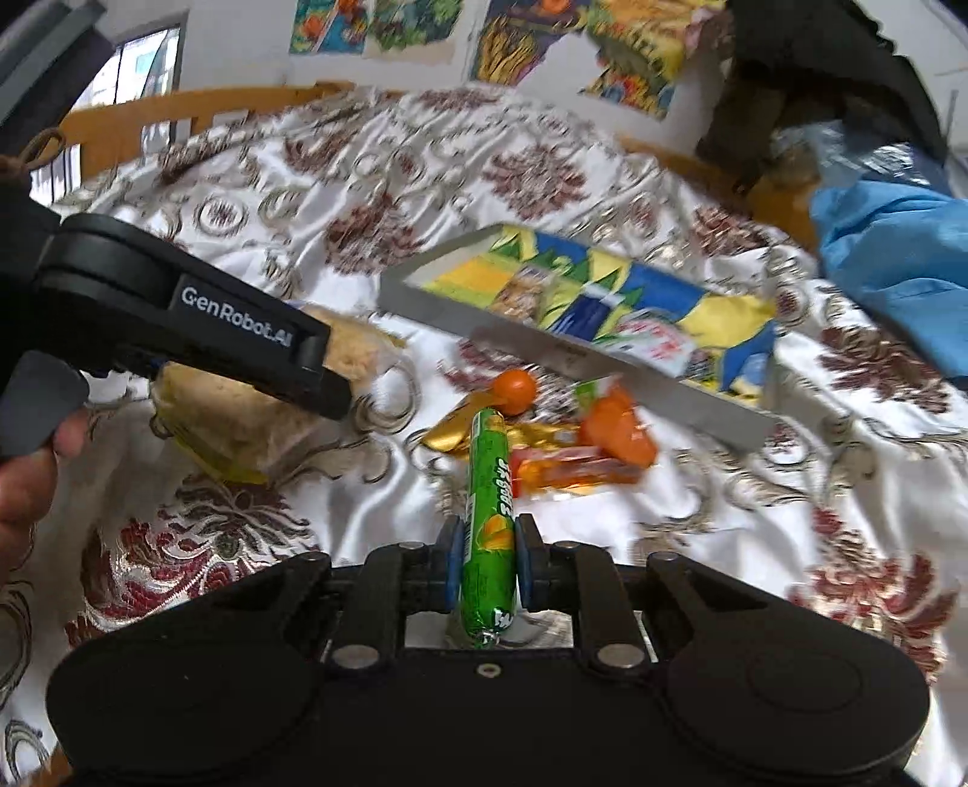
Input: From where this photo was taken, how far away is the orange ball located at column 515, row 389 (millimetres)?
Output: 299
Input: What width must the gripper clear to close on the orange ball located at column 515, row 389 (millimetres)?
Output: 29
